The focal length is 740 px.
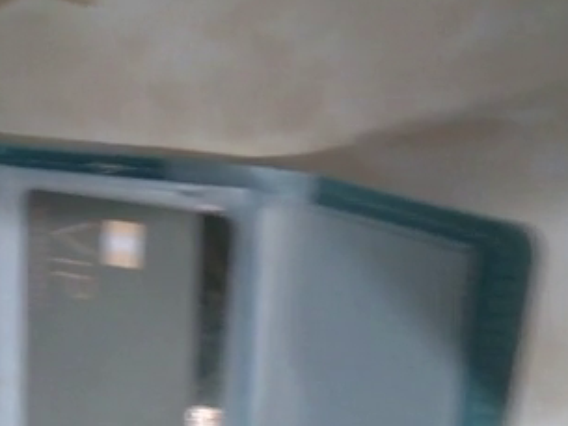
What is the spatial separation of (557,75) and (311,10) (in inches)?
2.13

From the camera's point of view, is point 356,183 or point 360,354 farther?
point 356,183

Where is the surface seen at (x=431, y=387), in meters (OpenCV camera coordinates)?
(0.026, 0.031, 0.127)

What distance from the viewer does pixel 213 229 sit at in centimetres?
16.8

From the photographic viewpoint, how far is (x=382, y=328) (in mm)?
138

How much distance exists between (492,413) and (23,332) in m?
0.121

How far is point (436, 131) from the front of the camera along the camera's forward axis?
6.48 inches

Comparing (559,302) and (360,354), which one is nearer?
(360,354)

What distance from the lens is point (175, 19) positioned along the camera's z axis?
0.174 meters

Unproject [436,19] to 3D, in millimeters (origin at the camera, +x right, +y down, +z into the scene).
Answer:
(32, -41, 161)

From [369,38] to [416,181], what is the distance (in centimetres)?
3.3

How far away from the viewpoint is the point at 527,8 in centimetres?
15.7

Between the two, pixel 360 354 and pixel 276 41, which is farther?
pixel 276 41

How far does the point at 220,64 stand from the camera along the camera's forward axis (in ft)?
0.568

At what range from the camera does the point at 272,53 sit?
170mm

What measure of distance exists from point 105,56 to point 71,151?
0.081ft

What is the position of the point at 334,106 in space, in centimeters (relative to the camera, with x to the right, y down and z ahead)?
(1.1, -2.3, 16.9)

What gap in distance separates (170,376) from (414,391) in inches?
2.74

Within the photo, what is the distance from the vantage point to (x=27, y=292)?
0.598 feet

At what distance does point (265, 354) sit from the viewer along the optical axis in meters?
0.168

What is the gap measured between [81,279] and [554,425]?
4.65 inches
